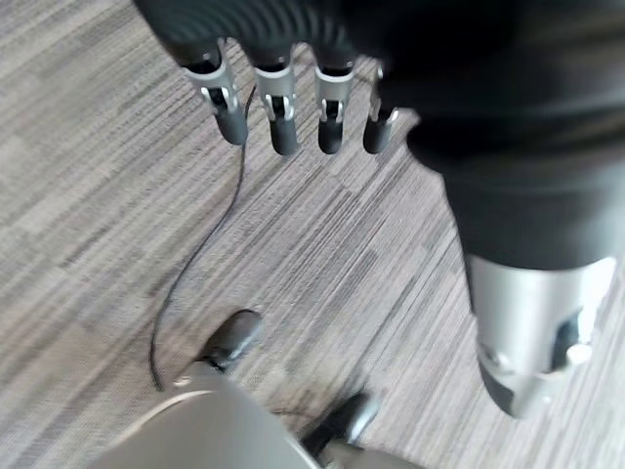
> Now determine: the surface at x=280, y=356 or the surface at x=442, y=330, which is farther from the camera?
the surface at x=442, y=330
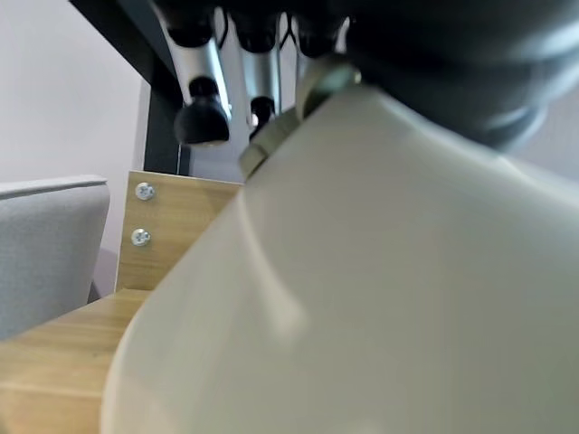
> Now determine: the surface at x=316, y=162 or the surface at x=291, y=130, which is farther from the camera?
the surface at x=291, y=130
